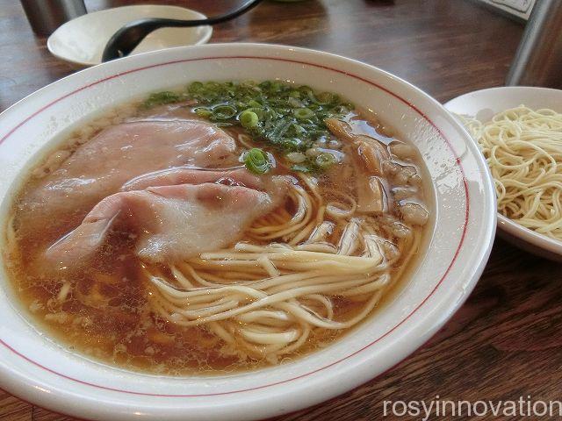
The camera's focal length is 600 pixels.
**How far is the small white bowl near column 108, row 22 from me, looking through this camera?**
The small white bowl near column 108, row 22 has a depth from the camera of 43.6 cm.

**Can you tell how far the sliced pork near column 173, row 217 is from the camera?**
The sliced pork near column 173, row 217 sits 26.2 cm from the camera.

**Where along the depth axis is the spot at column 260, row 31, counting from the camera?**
The scene depth at the spot at column 260, row 31 is 46.5 cm.

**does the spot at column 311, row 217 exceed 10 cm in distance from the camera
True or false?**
true

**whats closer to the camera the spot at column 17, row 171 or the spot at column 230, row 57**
Measured from the camera, the closer of the spot at column 17, row 171 and the spot at column 230, row 57 is the spot at column 17, row 171.

